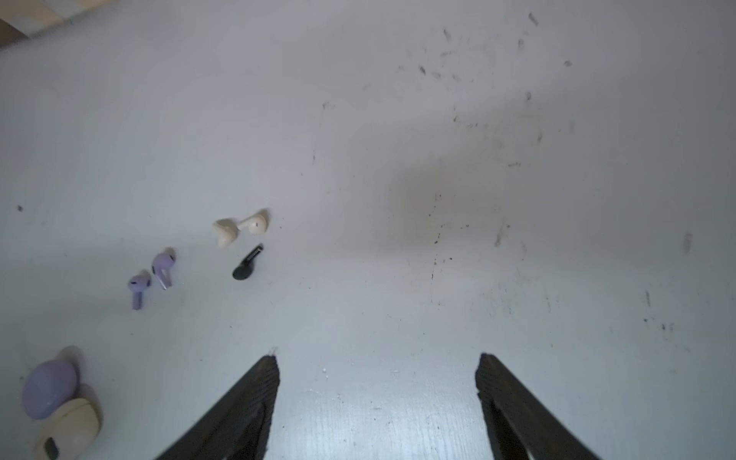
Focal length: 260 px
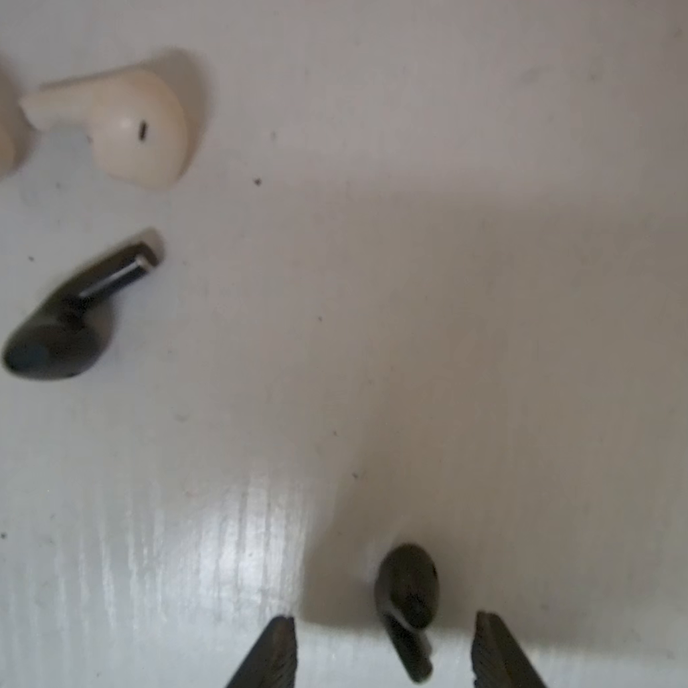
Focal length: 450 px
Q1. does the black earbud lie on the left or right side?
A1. left

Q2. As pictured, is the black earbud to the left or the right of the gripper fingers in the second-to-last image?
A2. left

